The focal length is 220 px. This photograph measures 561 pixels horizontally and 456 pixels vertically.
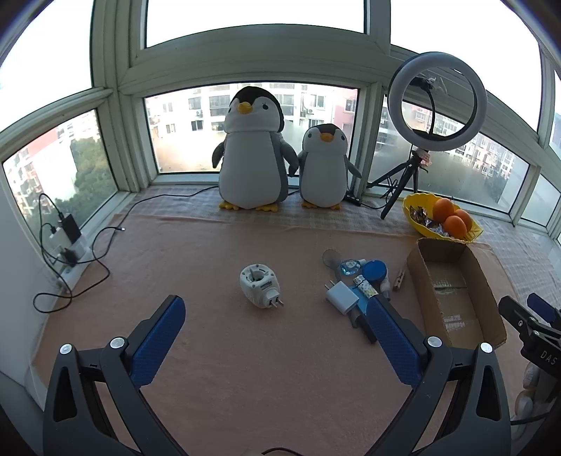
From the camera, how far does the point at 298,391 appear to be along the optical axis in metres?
0.232

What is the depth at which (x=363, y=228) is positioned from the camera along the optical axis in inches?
19.35

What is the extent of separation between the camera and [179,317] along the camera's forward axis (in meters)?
0.095

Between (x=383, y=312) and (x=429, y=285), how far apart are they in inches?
11.75

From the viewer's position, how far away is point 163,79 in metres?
0.399

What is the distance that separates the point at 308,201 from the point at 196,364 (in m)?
0.447

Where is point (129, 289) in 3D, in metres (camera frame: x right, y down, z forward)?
(-0.288, 0.111, 0.341)

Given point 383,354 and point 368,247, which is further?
point 368,247

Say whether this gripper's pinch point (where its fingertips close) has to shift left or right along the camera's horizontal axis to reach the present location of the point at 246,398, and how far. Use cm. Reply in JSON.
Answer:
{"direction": "left", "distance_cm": 3.9}

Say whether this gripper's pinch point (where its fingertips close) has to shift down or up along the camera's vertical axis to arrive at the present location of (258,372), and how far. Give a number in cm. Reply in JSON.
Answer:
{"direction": "down", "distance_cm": 15.8}

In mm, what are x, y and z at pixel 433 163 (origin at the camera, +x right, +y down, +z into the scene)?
(504, -223, 532)

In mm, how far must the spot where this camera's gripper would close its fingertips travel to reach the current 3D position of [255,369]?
202

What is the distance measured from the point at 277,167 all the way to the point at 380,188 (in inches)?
13.52

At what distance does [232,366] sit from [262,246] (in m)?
0.246

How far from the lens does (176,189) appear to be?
62.2 centimetres

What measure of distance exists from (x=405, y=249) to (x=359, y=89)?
1.353 ft

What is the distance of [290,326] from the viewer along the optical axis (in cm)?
30.9

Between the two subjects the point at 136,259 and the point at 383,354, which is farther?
the point at 136,259

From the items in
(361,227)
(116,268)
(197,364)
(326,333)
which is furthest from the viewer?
(361,227)

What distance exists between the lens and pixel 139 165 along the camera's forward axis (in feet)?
1.881

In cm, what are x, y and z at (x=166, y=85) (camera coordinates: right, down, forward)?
(-30.4, -40.6, 43.4)

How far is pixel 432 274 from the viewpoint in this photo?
0.370 m

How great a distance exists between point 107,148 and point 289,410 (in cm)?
78.6

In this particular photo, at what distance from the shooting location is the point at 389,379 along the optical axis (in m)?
0.231

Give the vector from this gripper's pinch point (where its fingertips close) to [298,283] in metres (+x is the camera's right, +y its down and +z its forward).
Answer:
(0.040, 0.054, 0.241)

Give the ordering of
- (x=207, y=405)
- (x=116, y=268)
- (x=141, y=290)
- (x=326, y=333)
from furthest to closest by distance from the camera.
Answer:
(x=116, y=268), (x=141, y=290), (x=326, y=333), (x=207, y=405)

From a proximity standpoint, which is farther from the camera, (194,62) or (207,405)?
(194,62)
